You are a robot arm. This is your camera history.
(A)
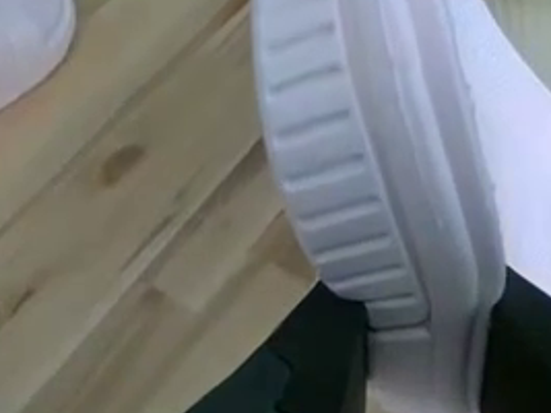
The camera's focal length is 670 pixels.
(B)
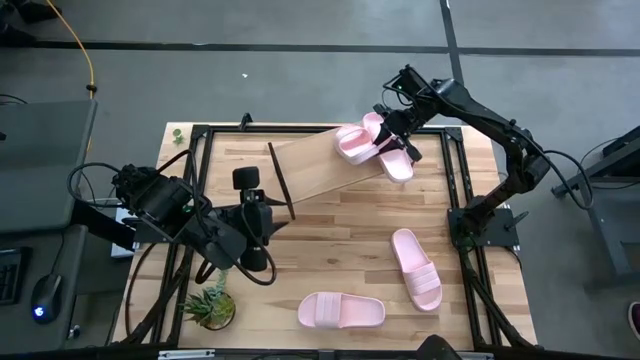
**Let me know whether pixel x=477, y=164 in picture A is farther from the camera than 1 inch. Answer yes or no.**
Yes.

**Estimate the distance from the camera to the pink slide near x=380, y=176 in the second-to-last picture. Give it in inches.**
3.3

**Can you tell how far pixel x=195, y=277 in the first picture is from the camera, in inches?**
16.1

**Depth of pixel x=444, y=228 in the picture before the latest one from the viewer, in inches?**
3.3

